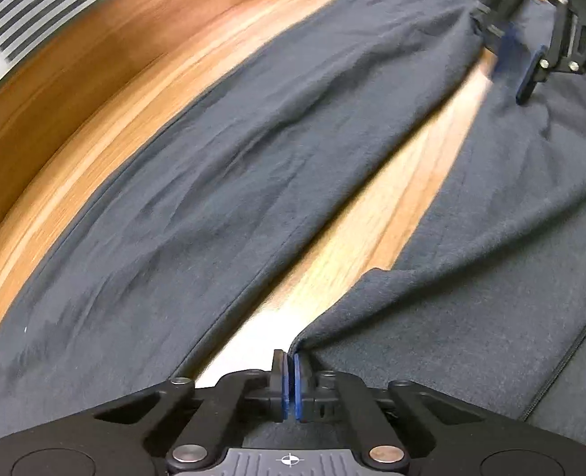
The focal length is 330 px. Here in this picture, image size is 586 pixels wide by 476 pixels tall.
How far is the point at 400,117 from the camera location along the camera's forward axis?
0.224 meters

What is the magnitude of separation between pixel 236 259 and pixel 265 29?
1.074 ft

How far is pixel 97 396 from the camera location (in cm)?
16.0

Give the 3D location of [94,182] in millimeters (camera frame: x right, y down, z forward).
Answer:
(-183, -56, 270)

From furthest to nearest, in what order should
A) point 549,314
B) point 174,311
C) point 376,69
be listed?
point 376,69 → point 174,311 → point 549,314

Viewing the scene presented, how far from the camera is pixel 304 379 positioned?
0.348ft

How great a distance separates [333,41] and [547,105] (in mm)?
215

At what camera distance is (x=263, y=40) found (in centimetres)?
34.4

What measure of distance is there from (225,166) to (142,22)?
323 millimetres

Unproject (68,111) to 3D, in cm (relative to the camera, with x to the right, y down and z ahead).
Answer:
(-28.0, -16.8, 33.4)

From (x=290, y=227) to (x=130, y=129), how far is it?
223 mm

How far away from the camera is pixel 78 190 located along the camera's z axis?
0.890ft

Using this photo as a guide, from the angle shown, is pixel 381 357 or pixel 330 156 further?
pixel 330 156

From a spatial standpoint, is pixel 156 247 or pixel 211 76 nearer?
pixel 156 247

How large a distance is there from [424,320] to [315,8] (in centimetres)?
42.6

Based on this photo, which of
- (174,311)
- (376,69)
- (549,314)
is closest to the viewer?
(549,314)

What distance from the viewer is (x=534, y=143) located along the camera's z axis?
0.593ft

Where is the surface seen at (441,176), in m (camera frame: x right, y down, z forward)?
(0.093, -0.040, 0.194)

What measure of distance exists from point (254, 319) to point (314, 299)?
0.109ft

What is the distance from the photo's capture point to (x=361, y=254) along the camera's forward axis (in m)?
0.178

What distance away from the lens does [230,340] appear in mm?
169

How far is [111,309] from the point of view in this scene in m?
0.191

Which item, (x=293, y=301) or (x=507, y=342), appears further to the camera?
(x=293, y=301)
